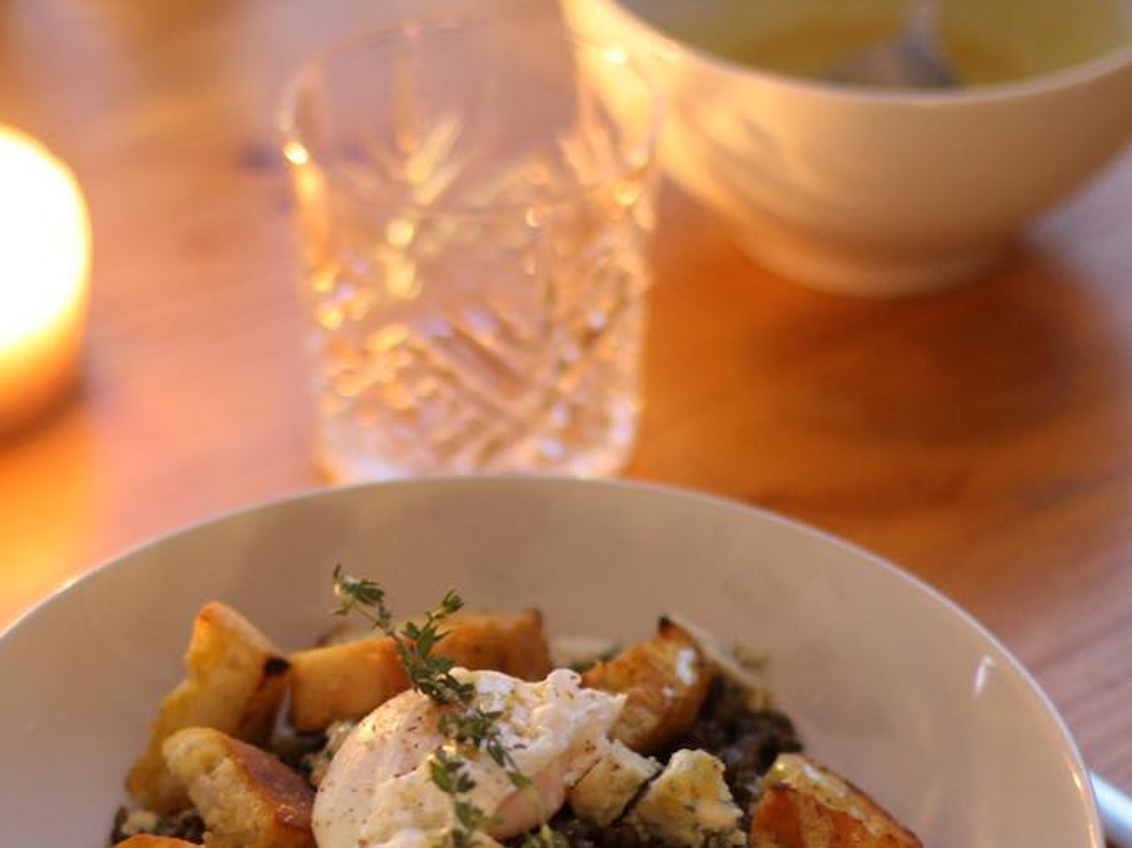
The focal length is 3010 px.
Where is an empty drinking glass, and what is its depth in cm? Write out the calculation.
Position in the image: (472, 248)
Endpoints: (464, 22), (481, 469)
Size in the image = sqrt((481 - 464)^2 + (469 - 22)^2) = 447 px
Actual size: about 10.3 cm
Distance from the camera = focal length * actual size / size in the image = 3010 * 10.3 / 447 = 69.4 cm
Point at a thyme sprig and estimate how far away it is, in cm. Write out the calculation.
Position in the image: (444, 693)
Endpoints: (339, 565), (492, 822)
Size in the image = sqrt((492 - 339)^2 + (822 - 565)^2) = 299 px
Actual size: about 5.3 cm
Distance from the camera = focal length * actual size / size in the image = 3010 * 5.3 / 299 = 53.4 cm
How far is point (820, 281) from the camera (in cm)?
76.1
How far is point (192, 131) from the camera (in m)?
0.826
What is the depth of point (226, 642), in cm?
56.8
